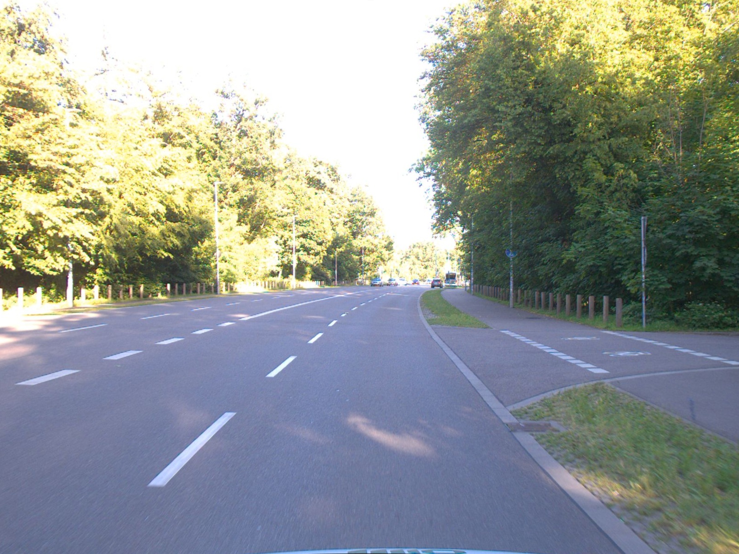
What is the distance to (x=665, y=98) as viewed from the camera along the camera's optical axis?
25378 millimetres

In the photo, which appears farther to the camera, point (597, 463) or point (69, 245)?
point (69, 245)

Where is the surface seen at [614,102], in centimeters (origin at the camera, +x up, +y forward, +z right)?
(603, 2696, 888)

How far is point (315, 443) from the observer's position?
6.94 metres

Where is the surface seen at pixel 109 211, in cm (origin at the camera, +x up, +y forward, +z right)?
(307, 3627, -1269)

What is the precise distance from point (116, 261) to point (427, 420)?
34146 millimetres

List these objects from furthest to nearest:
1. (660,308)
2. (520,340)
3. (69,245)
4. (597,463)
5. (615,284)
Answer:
(69,245) > (615,284) > (660,308) > (520,340) > (597,463)

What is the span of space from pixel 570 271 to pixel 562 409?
21853 millimetres

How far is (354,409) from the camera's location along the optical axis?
28.7 feet

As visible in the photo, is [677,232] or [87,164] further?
[87,164]

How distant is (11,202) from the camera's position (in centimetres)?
3010

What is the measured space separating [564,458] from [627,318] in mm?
16718

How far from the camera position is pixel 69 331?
60.4 feet

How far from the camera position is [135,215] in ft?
132

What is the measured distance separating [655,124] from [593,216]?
4668 millimetres

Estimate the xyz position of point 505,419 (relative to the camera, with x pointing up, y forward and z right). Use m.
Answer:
(-1.53, 8.38, 1.53)

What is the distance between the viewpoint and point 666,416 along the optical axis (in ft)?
26.8

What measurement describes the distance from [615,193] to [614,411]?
60.3 ft

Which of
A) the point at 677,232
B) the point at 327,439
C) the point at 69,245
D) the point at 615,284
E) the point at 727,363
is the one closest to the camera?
the point at 327,439

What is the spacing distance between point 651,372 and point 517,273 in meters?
29.3

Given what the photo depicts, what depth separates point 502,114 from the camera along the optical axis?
27218 mm

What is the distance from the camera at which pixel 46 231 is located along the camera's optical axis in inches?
1213

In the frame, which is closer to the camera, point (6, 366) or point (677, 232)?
point (6, 366)
